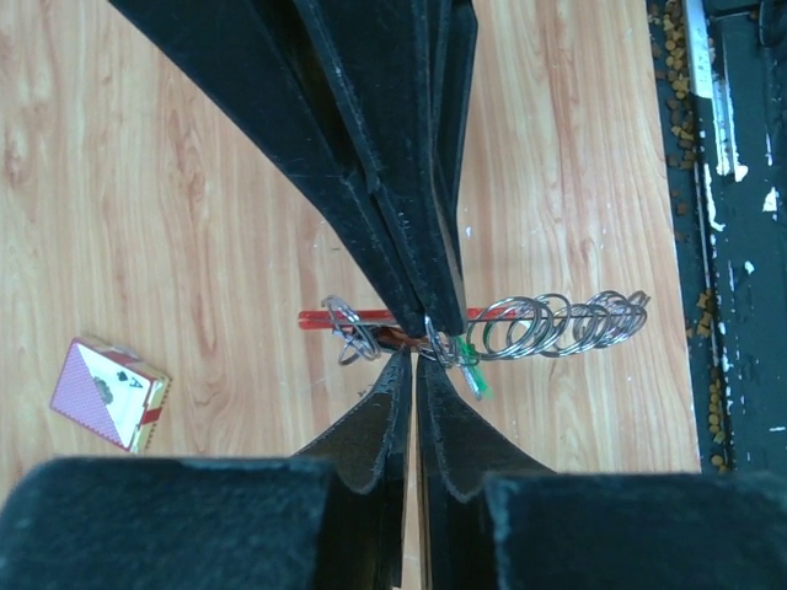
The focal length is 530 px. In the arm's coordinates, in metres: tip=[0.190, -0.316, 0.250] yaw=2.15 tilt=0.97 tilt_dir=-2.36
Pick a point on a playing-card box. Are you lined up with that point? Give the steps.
Playing-card box: pixel (111, 390)
Spot straight below the gripper: (507, 342)
Offset right in the picture ~ -0.319 m
Offset up in the picture ~ -0.045 m
Picture right, in the arm's axes = (cos(yaw), sin(yaw)) = (cos(2.15), sin(2.15)) = (-0.547, 0.837)
Picture up, in the arm's axes = (-sin(yaw), cos(yaw)) = (-0.837, -0.547)
Move = offset right * picture right + offset up * picture up = -0.319 * (-0.547, 0.837) + (-0.045) * (-0.837, -0.547) = (0.212, -0.242) m
Target = tip + move = (0.190, -0.316) + (0.212, -0.242) = (0.402, -0.558) m
Distance to move = sqrt(0.212**2 + (-0.242)**2) = 0.322 m
Lined up (within 0.02 m)? 0.322 >= 0.02, so no
